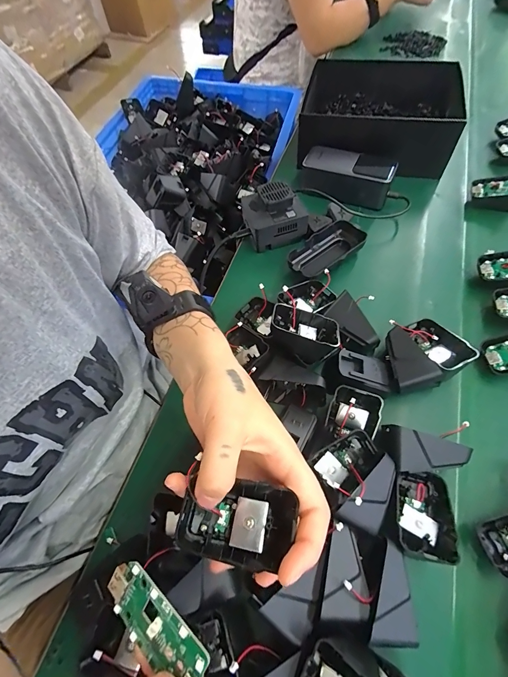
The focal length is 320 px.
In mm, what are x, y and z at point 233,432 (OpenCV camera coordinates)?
(-12, 55, 188)

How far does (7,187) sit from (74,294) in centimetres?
7.5

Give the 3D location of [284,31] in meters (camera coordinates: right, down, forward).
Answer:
(0.080, -0.798, 0.842)

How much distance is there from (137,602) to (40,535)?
0.232 metres

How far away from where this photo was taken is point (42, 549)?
32.3cm

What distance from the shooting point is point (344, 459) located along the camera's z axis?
29.2 centimetres

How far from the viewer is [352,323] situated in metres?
0.350

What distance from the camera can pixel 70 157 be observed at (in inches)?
8.38

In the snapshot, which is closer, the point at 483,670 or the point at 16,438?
the point at 16,438

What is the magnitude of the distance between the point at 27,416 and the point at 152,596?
0.141 m

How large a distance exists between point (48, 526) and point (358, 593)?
0.298 m

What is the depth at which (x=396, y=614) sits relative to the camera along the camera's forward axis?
22.7 cm

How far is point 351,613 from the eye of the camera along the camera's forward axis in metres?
0.228

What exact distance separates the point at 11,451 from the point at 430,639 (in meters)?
0.341

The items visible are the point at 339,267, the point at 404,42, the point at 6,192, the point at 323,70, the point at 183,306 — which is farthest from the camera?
the point at 404,42

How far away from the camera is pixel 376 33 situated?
30.46 inches

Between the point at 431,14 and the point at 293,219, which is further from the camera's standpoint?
the point at 431,14

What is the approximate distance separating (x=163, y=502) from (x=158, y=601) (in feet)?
0.422

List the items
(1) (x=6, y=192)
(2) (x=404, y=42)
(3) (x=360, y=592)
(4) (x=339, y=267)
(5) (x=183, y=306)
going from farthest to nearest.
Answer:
(2) (x=404, y=42) → (4) (x=339, y=267) → (5) (x=183, y=306) → (3) (x=360, y=592) → (1) (x=6, y=192)

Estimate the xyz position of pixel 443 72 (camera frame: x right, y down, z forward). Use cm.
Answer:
(30.7, -43.3, 52.5)

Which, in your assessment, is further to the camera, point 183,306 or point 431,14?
point 431,14

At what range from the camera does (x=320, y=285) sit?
403 millimetres

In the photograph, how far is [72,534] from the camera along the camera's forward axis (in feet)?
1.128
